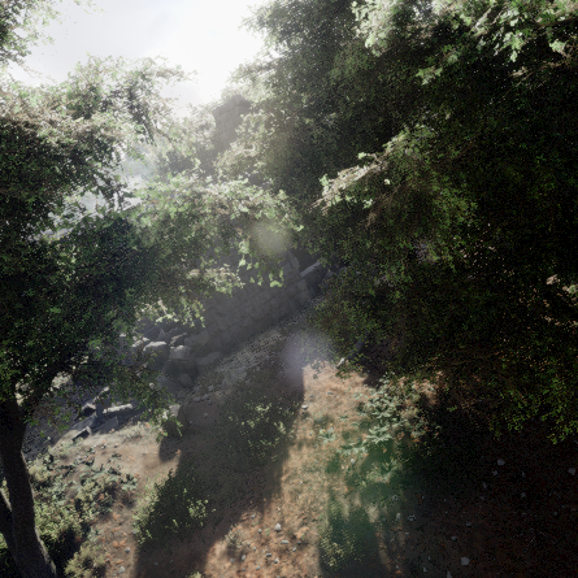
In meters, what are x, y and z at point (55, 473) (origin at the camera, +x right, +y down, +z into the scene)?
(-5.09, 4.01, 9.02)

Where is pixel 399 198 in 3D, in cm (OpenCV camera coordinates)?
(97, -80, 366)

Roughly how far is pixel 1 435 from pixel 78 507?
298cm

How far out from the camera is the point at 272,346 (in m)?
11.7

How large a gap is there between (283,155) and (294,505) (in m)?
6.01

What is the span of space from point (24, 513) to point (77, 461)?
2.71 metres

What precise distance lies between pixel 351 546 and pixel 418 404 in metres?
2.96

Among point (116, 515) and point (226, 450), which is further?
point (226, 450)

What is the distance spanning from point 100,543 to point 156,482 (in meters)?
1.26

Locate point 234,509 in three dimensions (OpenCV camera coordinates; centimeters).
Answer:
(-97, 393, 739)

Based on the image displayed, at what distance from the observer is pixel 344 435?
8.10 meters

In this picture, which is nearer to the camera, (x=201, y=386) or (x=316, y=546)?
(x=316, y=546)

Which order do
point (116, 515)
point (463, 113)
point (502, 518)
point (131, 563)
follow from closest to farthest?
point (463, 113)
point (502, 518)
point (131, 563)
point (116, 515)

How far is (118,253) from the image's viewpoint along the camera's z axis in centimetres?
463

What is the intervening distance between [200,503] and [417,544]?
3532 millimetres

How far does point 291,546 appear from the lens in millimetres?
6558

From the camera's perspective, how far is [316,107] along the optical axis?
32.8ft

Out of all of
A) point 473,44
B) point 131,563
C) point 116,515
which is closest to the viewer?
point 473,44

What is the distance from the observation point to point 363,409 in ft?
27.5

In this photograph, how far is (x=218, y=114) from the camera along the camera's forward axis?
20.8 meters

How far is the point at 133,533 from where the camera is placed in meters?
7.20

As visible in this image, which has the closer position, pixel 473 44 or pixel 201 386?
pixel 473 44

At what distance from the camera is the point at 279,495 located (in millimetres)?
7427
